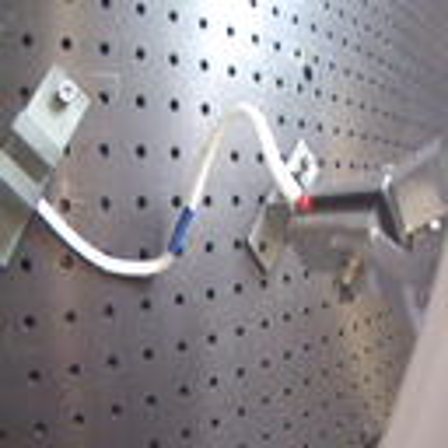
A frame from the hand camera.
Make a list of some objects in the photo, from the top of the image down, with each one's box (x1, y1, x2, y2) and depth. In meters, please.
1. metal bracket: [0, 66, 91, 266]; 0.168 m
2. metal bracket: [248, 140, 318, 270]; 0.288 m

